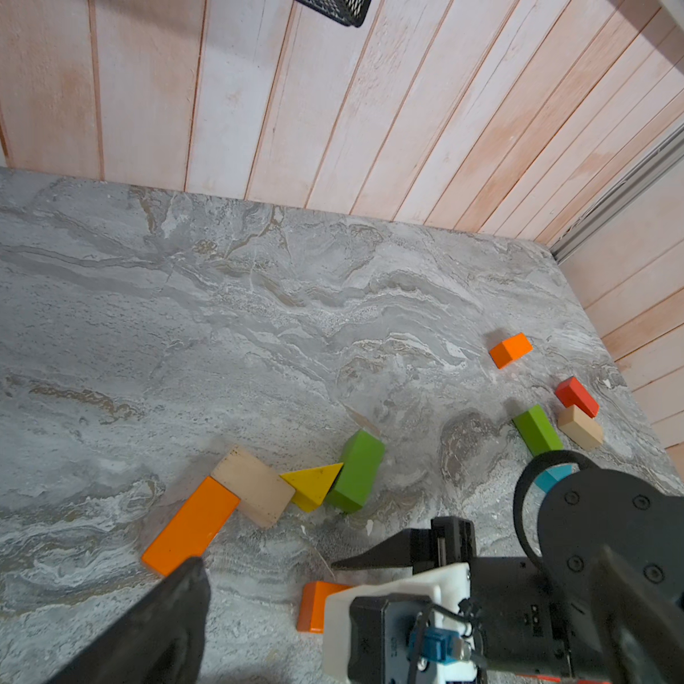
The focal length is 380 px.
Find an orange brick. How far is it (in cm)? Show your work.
Pixel: (185, 537)
Edges: (174, 516), (209, 544)
Size in pixels = √((209 − 174)² + (544 − 516)²) = 45 px
Real size ≈ 2.9 cm
Depth = focal length × real size ÷ size in pixels = 380 × 2.9 ÷ 45 = 24.5 cm
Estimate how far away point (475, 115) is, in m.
0.488
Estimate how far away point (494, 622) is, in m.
0.207
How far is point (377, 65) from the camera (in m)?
0.388
